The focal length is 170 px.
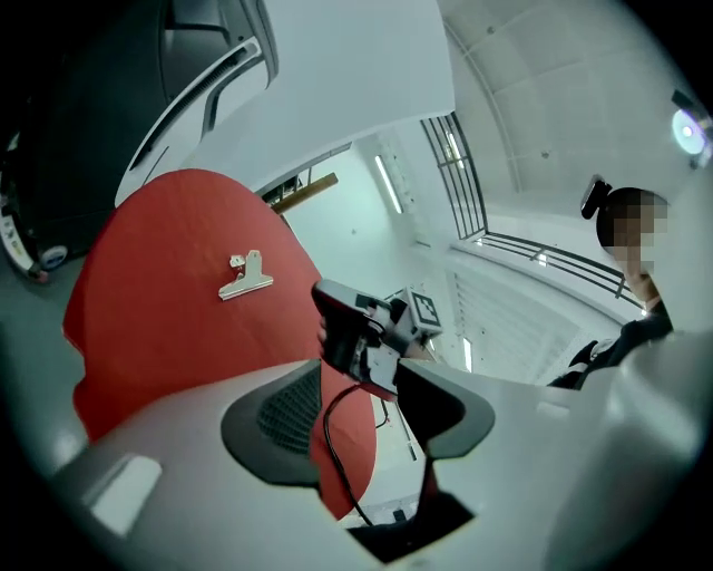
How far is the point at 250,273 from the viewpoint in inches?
11.44

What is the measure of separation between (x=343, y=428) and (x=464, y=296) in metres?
3.374

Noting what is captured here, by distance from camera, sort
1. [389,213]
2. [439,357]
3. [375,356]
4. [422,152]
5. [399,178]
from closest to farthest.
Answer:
[375,356]
[422,152]
[399,178]
[389,213]
[439,357]

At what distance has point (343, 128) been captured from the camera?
709 millimetres

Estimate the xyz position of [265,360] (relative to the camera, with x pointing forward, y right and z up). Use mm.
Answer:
(260, -164, -141)

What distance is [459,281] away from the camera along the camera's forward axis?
2939 mm

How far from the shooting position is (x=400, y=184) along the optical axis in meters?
3.081

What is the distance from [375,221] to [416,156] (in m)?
1.631

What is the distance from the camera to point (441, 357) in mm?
5389

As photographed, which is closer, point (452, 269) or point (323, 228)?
point (452, 269)

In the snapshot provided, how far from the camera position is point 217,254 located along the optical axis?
257mm

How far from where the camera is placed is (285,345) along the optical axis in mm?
339

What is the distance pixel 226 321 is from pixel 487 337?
3782 mm

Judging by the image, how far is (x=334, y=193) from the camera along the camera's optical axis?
3.237m

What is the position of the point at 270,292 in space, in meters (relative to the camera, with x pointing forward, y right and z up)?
(0.383, -0.216, -0.028)

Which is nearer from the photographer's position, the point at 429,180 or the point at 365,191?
the point at 429,180

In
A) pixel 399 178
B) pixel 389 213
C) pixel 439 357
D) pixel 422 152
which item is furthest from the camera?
pixel 439 357

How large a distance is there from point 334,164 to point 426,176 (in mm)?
1838

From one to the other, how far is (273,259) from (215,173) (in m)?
0.295

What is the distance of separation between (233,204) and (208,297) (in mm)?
295

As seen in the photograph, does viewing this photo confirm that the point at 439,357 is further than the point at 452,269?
Yes

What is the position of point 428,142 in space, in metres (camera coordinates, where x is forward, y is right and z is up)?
(2.094, 1.103, 2.199)

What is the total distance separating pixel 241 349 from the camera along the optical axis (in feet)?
0.730
